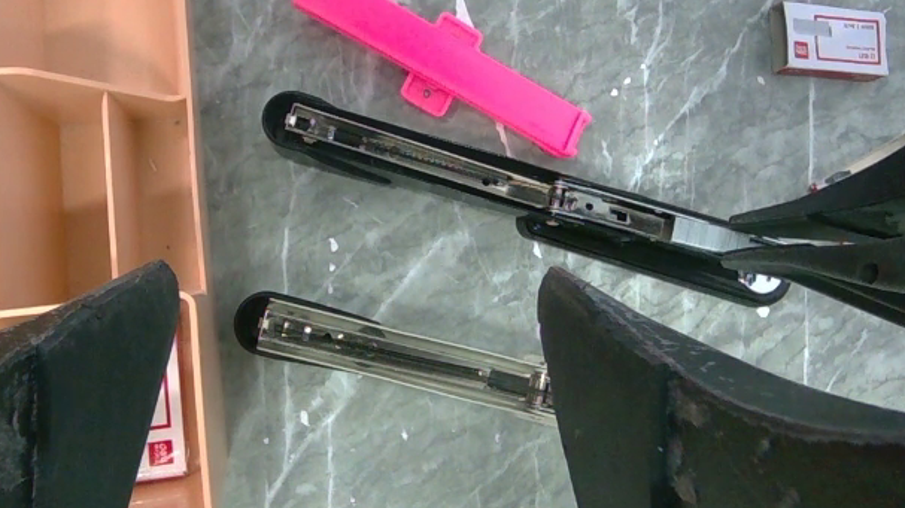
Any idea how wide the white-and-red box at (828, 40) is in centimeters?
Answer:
Approximately 4.1cm.
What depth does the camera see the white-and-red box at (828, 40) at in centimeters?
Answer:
36.4cm or so.
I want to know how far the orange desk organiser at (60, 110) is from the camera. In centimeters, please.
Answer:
Somewhere near 26.0cm.
